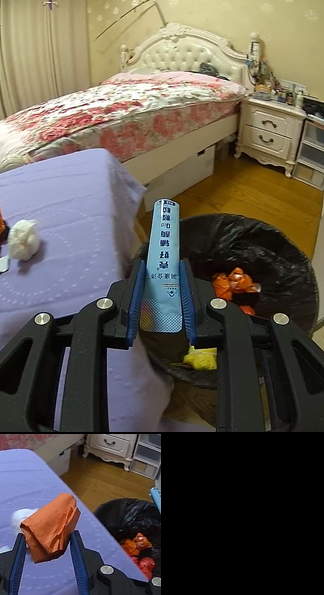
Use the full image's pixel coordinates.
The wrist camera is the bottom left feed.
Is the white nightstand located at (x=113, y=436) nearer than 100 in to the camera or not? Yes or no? yes
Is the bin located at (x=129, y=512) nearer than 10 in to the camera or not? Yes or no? no
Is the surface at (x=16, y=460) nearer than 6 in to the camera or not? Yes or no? no
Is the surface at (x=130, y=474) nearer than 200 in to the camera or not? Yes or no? yes
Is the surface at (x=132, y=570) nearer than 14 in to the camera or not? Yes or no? yes
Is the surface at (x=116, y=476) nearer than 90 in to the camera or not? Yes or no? yes
